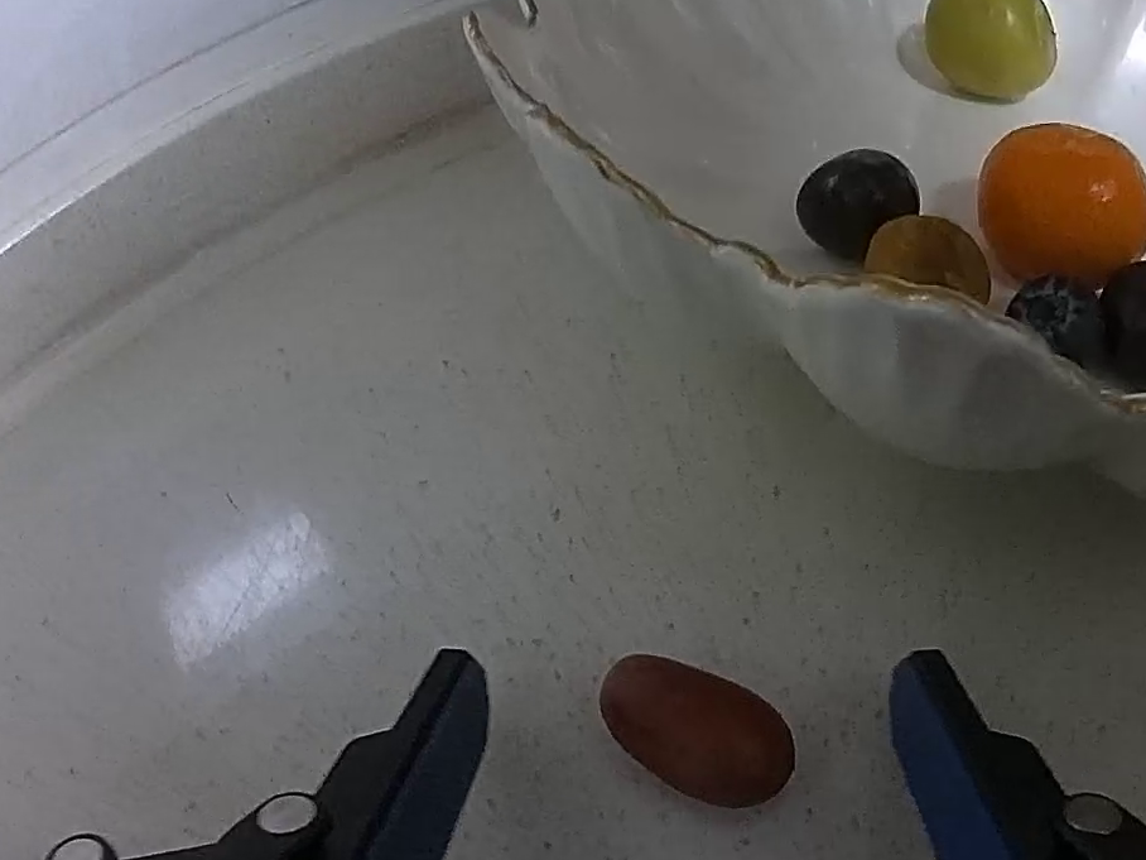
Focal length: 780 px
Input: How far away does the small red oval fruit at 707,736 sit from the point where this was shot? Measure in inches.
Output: 4.3 inches or so.
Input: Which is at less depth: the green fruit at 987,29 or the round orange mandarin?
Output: It's the round orange mandarin.
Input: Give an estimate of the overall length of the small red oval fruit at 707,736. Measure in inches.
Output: I make the small red oval fruit at 707,736 about 1.3 inches.
